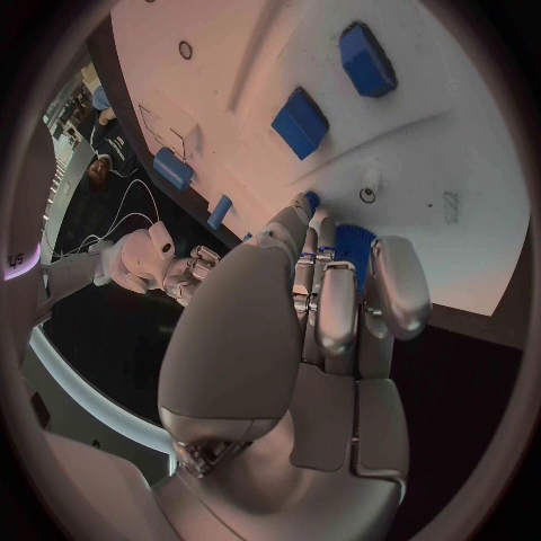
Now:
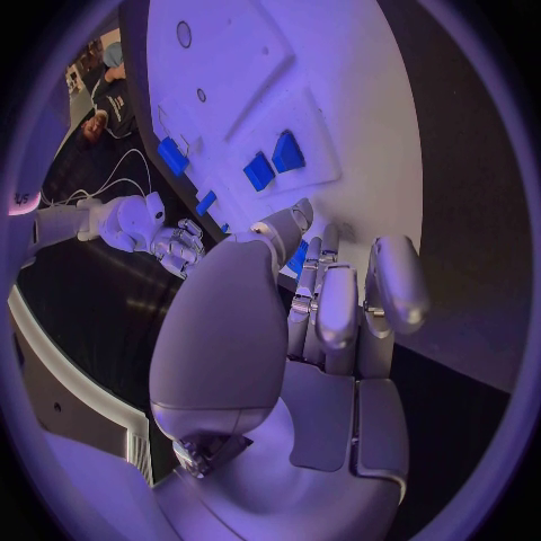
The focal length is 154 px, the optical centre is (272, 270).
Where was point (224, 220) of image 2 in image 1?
[245, 228]
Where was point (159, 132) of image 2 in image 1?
[151, 144]
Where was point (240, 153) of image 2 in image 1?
[258, 114]
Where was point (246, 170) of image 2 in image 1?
[278, 120]
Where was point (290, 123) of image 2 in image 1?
[352, 16]
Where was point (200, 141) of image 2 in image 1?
[197, 132]
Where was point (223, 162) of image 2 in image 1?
[234, 147]
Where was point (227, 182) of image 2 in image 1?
[242, 175]
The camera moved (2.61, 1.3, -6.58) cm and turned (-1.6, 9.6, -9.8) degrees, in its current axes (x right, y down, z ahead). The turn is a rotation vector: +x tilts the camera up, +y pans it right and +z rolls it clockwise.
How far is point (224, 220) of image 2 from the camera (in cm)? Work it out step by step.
In image 1: (245, 228)
Lens distortion: too large to triangulate
Estimated depth ≈ 30.5 cm
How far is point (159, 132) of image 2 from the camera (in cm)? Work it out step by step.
In image 1: (151, 144)
Lens distortion: too large to triangulate
Estimated depth ≈ 21.3 cm
